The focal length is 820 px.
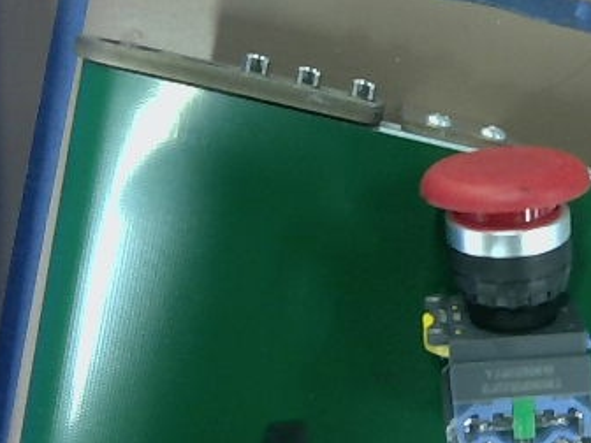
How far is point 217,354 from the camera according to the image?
0.226 metres

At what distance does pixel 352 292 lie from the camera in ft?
0.713

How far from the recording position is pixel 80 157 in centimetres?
22.1

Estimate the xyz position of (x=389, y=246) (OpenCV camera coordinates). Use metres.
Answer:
(0.025, 0.007, 0.213)

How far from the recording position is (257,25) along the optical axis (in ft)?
0.902

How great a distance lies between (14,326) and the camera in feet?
1.016

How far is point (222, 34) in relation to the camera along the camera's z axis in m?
0.277

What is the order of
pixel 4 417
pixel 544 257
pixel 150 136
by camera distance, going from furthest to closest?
pixel 4 417
pixel 150 136
pixel 544 257

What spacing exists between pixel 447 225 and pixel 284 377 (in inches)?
2.41

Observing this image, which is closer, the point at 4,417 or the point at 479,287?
the point at 479,287

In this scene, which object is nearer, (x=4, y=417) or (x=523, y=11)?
(x=523, y=11)

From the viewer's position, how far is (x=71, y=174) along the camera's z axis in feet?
0.732

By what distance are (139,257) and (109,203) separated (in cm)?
1.6

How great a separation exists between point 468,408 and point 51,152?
17.1 centimetres

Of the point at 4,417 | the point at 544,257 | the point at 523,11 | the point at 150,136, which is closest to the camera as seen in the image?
the point at 544,257

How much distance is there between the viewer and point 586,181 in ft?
0.635

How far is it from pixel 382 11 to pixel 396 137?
0.079m

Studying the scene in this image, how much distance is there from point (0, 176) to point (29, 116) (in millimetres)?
24

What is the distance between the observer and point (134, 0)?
28.0cm

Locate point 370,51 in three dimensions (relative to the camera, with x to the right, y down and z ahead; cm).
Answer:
(2.5, -5.7, 27.1)

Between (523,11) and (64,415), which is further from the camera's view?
(523,11)

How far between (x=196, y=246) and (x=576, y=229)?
99 mm

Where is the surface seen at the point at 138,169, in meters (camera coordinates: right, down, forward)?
(-0.040, -0.014, 0.218)
